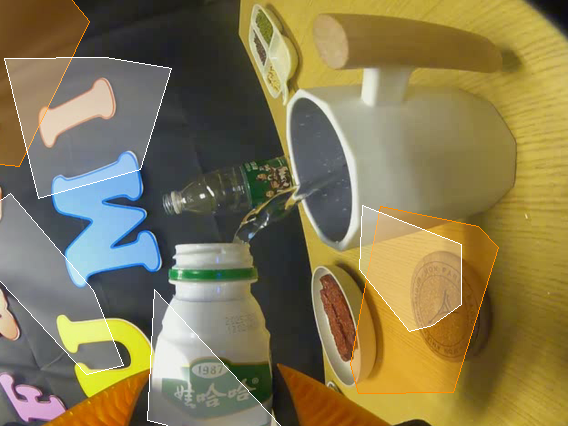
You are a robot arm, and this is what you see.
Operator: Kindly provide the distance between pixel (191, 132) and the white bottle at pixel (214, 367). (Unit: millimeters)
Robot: 732 millimetres
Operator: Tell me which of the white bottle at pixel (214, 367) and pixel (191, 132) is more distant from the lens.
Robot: Pixel (191, 132)
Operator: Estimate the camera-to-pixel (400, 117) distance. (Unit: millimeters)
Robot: 103 millimetres
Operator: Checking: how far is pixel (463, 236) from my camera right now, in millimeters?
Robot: 161 millimetres
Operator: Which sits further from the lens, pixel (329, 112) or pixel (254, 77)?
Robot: Pixel (254, 77)
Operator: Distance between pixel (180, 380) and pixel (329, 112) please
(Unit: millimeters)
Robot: 125 millimetres
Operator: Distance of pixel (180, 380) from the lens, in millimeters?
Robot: 88 millimetres
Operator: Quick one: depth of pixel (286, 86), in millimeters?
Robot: 423 millimetres
